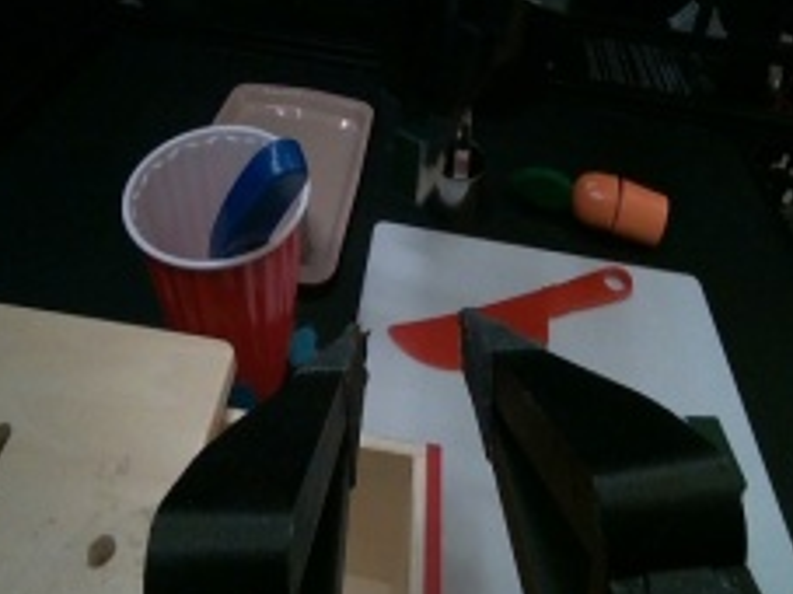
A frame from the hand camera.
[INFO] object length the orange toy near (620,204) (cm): 7
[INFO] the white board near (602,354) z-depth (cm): 35
